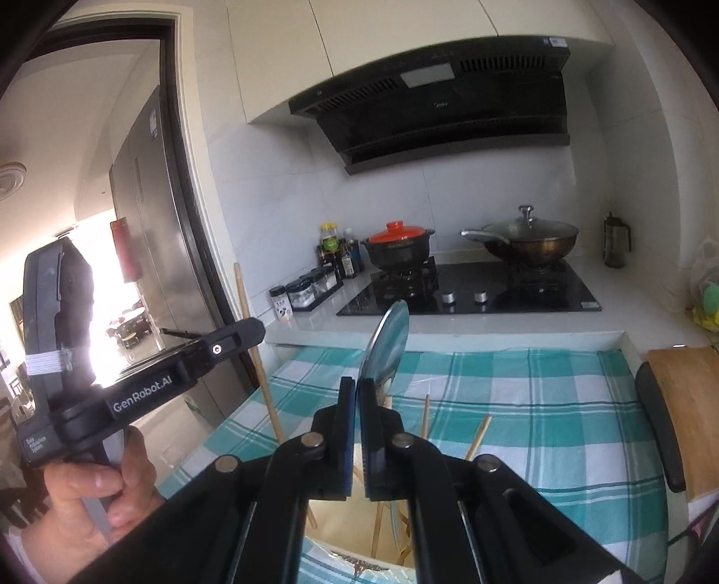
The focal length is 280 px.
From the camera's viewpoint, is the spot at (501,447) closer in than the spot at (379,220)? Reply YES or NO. YES.
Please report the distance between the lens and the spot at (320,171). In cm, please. 114.5cm.
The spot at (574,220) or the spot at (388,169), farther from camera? The spot at (388,169).
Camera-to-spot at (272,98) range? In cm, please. 69.1cm.
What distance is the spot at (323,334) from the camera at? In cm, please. 75.2cm.
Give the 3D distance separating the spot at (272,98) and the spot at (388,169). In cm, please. 54.2cm.
